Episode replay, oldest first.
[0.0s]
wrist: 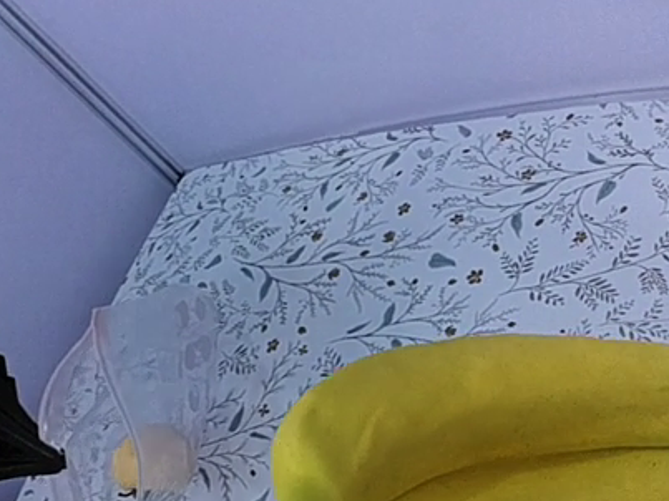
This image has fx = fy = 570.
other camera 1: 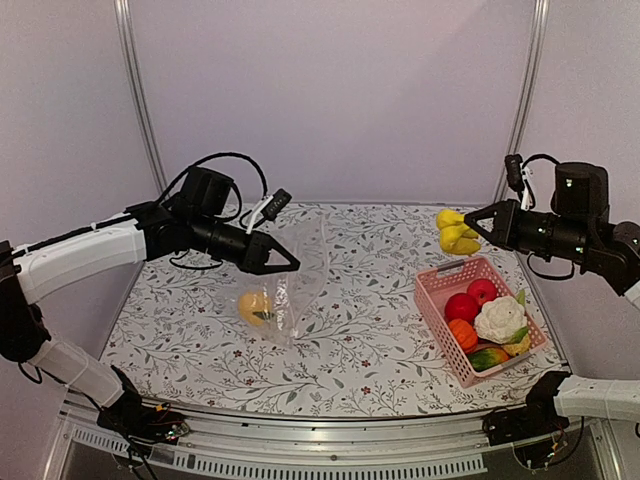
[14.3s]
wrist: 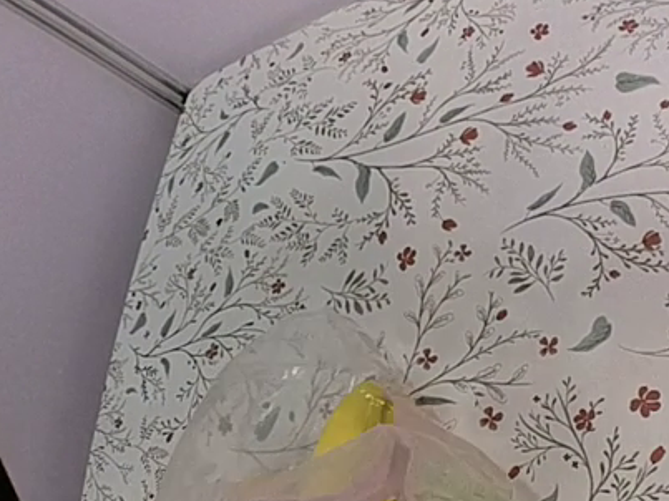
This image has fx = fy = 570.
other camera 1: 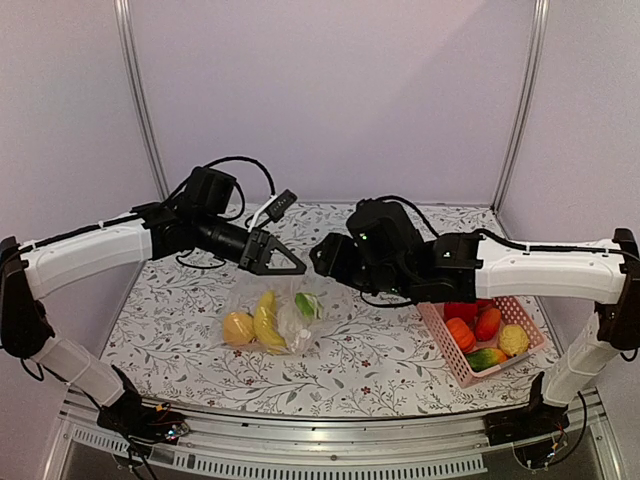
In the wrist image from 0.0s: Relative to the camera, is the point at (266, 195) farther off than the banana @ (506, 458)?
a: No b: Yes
b

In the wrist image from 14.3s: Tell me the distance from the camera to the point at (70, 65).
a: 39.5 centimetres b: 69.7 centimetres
b

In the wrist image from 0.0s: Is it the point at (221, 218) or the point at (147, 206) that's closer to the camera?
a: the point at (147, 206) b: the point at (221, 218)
b

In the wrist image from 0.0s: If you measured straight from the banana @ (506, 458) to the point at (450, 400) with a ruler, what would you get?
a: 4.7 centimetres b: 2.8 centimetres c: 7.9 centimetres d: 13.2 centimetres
b

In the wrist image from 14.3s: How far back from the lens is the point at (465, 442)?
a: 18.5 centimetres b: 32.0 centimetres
b

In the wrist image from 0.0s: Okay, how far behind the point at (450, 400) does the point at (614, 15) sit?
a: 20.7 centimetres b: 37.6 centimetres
b

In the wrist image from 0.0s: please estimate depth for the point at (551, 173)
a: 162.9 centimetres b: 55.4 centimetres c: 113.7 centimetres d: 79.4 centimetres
b

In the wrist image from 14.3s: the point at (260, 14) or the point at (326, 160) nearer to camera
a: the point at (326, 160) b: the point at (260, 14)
a

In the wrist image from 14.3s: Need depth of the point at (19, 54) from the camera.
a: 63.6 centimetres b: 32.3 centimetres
a

